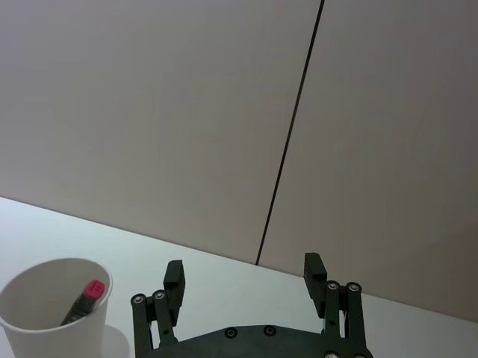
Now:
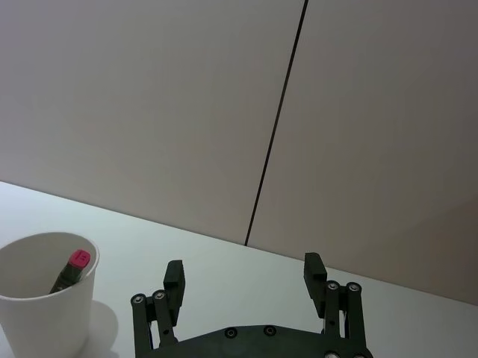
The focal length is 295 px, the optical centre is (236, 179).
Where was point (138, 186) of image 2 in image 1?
[148, 204]
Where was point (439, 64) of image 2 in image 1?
[452, 82]
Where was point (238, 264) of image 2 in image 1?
[250, 284]
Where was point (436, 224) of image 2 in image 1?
[453, 242]
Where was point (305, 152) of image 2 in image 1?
[316, 170]
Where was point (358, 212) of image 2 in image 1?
[372, 230]
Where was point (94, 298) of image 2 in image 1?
[106, 323]
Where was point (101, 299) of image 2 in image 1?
[112, 323]
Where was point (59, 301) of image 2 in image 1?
[72, 332]
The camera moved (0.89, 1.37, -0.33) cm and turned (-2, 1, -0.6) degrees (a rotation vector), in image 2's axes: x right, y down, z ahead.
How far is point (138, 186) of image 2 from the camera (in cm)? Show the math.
In image 1: (148, 204)
Lens distortion: small
With the camera's turn undone = (148, 204) rotated by (2, -1, 0.6) degrees = (142, 193)
Shift in y = 193 − 186 = 7 px, too small to triangulate
Depth ≈ 51.2 cm
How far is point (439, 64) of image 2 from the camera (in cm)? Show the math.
In image 1: (452, 82)
Lens distortion: small
With the camera's turn undone = (452, 82) rotated by (2, -1, 0.6) degrees = (448, 74)
Shift in y = 74 − 64 = 10 px
Pixels from centre = 74 − 179 = -105 px
Depth = (focal length × move down − pixels from centre × move ahead) ÷ shift = (295 × 1.37 − (-105) × (-0.33)) ÷ 10 = (404.15 − 34.65) ÷ 10 = 369.5 ÷ 10 = 37.0 cm
